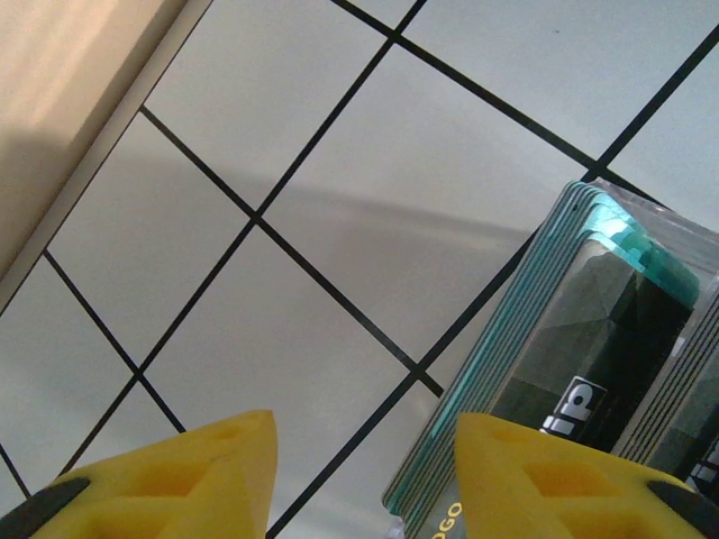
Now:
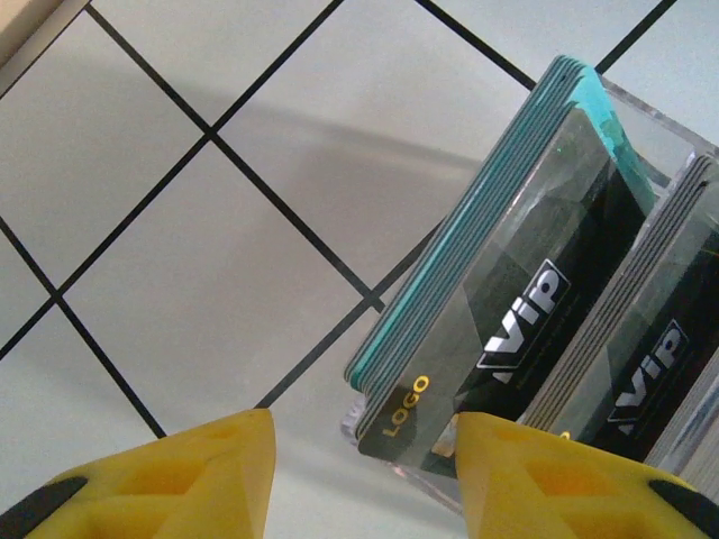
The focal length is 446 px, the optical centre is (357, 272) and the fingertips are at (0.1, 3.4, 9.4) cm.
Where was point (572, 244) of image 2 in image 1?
[604, 354]
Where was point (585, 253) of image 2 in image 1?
[620, 359]
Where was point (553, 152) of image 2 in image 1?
[571, 281]
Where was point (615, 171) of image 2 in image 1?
[643, 280]
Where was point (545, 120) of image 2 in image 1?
[560, 251]
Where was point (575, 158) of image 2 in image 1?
[595, 282]
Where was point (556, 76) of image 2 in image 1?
[568, 206]
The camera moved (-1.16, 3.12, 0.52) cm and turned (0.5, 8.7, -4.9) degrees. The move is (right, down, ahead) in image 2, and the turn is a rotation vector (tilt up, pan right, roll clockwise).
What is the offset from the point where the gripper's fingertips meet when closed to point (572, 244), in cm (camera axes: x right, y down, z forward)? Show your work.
Match in image 1: (604, 354)
Lens distortion: small
With the camera's turn undone = (604, 354) rotated by (-0.5, -8.7, 4.9) degrees = (515, 369)
Disparity in y = 369 − 244 = 125 px
Pixels from centre = 369 − 272 = 97 px
Depth = (focal length × move down − pixels from centre × move ahead) / disparity = (446 × 3.12 − 97 × 0.52) / 125 = (1391.52 − 50.44) / 125 = 1341.08 / 125 = 10.7 cm
Right of the camera = (x − centre x) × depth / focal length = (572 − 357) × 10.7 / 446 = 5.2 cm
Down from the camera = (y − centre y) × depth / focal length = (244 − 272) × 10.7 / 446 = -0.7 cm
Offset = (right, down, depth) − fingertips = (5.2, -0.7, 10.7) − (0.1, 3.4, 9.4) = (5.1, -4.1, 1.3) cm
Between the fingers? no
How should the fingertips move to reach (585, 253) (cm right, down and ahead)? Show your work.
Match in image 1: (620, 359)
Lens distortion: small
With the camera's turn undone = (620, 359) rotated by (-0.5, -8.7, 4.9) degrees = (528, 375)
Disparity in y = 375 − 253 = 122 px
Pixels from centre = 375 − 272 = 103 px
Depth = (focal length × move down − pixels from centre × move ahead) / disparity = (446 × 3.12 − 103 × 0.52) / 122 = (1391.52 − 53.56) / 122 = 1337.96 / 122 = 11.0 cm
Right of the camera = (x − centre x) × depth / focal length = (585 − 357) × 11.0 / 446 = 5.6 cm
Down from the camera = (y − centre y) × depth / focal length = (253 − 272) × 11.0 / 446 = -0.5 cm
Offset = (right, down, depth) − fingertips = (5.6, -0.5, 11.0) − (0.1, 3.4, 9.4) = (5.5, -3.9, 1.6) cm
Between the fingers? no
